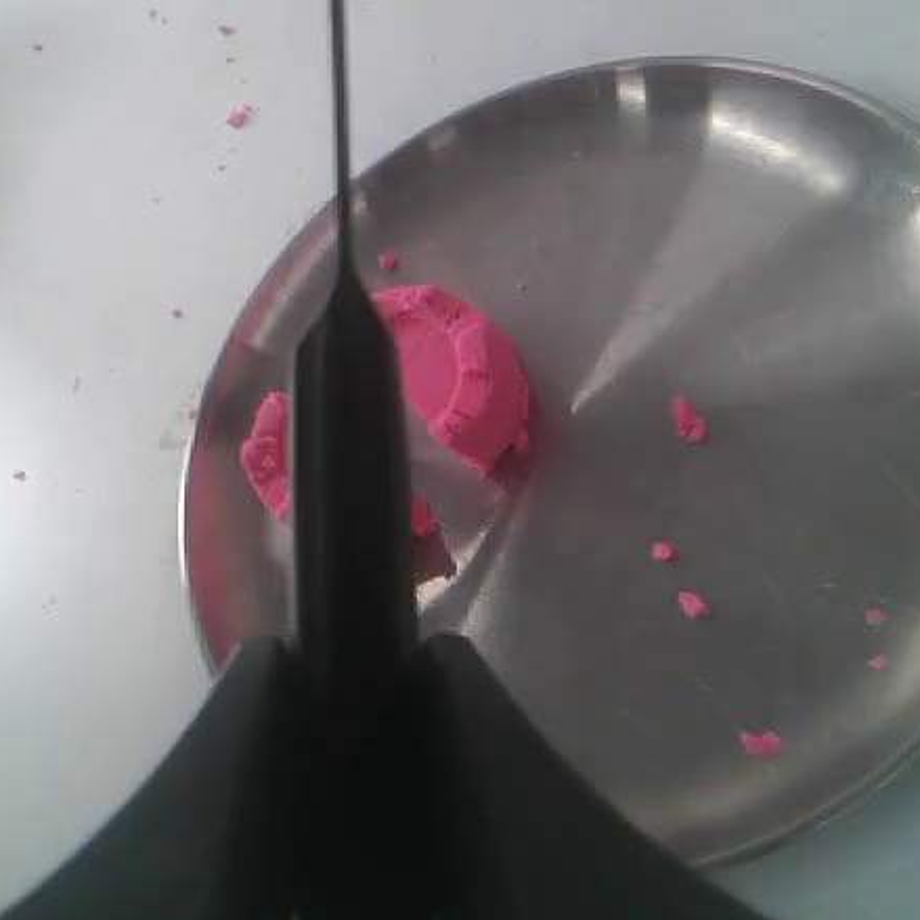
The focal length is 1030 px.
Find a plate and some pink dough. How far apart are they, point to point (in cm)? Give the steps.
Plate: at (738, 239), depth ≈ 33.1 cm
Pink dough: at (464, 378), depth ≈ 31.9 cm
Offset in the image plane ≈ 9.9 cm
Depth offset = 33.1 - 31.9 = 1.2 cm
Straight-line distance = √(offset in the image plane² + depth offset²) = √(9.9² + 1.2²) = 10.0 cm
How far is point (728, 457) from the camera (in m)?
0.302
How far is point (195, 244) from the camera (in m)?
0.472
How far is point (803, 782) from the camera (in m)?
0.251
